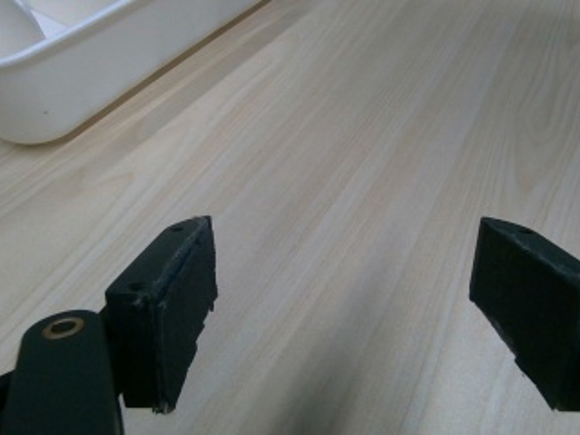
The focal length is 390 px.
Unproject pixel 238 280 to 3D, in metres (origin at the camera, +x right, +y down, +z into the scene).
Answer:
(-0.021, 0.025, 0.161)

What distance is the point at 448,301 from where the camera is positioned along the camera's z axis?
15.8cm

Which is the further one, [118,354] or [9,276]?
[9,276]

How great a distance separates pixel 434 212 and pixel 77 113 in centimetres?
17.5

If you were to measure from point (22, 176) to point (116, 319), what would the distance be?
0.156 m

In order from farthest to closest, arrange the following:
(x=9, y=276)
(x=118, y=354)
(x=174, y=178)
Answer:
(x=174, y=178) > (x=9, y=276) > (x=118, y=354)

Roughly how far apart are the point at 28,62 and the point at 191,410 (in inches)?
5.67

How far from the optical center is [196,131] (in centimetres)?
20.7

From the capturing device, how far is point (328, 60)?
0.246 metres

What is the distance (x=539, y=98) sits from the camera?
0.769ft

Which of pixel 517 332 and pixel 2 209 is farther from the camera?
pixel 2 209

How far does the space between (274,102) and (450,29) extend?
0.491 ft

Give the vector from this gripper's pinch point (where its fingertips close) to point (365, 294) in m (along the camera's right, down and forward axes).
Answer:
(0.015, 0.024, 0.046)

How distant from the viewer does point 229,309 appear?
15.4 centimetres

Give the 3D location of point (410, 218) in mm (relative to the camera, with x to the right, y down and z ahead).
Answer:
(56, 0, 181)

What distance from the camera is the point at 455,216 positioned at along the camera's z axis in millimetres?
182

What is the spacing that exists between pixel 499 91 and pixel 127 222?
224mm

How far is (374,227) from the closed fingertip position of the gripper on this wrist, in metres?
0.069

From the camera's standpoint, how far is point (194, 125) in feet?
0.687

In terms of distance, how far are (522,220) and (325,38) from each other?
168 millimetres

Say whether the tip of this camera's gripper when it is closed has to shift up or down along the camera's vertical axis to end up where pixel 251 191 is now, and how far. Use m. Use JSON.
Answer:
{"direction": "up", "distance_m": 0.020}

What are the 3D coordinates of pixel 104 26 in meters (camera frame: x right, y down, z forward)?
(-0.081, -0.083, 0.174)

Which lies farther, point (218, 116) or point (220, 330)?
point (218, 116)

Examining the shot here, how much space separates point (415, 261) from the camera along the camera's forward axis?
16.8 centimetres

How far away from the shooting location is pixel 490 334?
0.151 m

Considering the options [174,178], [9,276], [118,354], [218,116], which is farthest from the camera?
[218,116]

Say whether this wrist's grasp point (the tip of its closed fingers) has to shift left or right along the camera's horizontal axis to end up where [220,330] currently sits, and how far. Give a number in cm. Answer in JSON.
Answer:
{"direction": "left", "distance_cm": 4.2}
